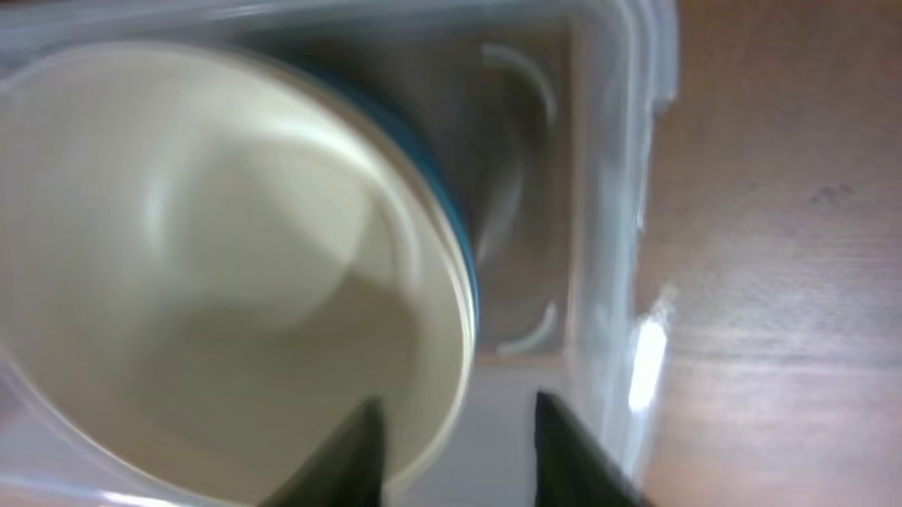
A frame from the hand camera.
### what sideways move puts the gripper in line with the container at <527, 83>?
0.032m right

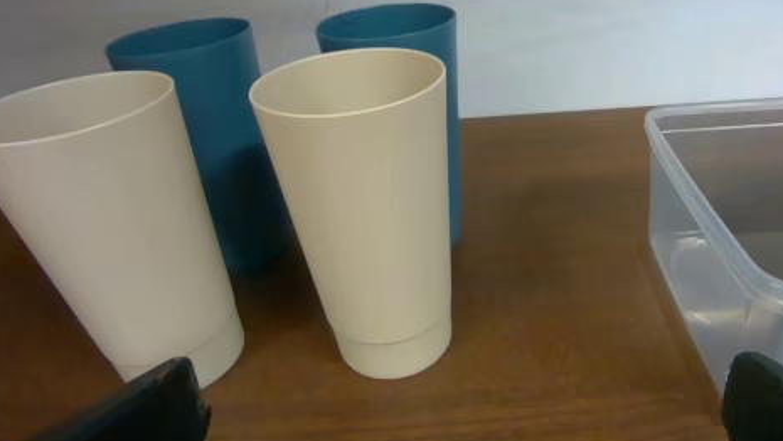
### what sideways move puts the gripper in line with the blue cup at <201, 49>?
0.160m left

